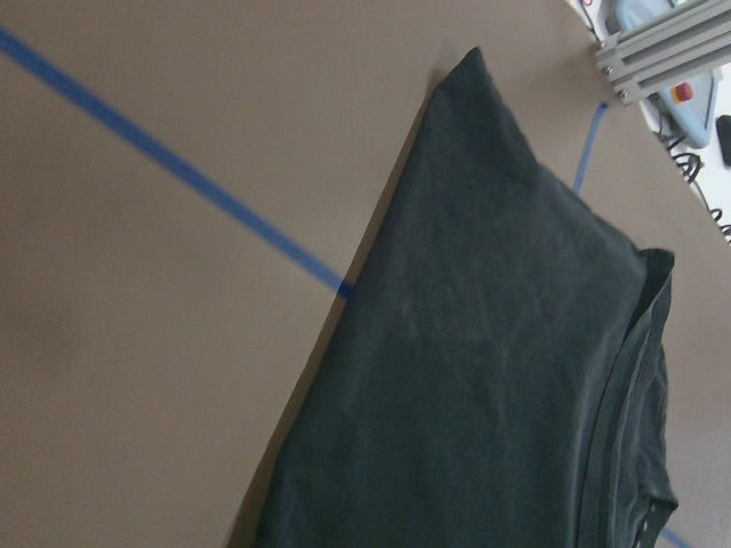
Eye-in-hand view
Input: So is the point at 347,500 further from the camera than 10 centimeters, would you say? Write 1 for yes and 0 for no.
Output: 1
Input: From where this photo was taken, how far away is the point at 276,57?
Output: ~29.7 centimeters
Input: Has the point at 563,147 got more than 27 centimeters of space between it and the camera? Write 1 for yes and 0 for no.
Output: 1
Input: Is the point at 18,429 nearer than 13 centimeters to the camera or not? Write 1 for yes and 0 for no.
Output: 0
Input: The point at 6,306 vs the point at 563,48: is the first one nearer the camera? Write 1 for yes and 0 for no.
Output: 1
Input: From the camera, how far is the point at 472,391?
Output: ~35.3 centimeters
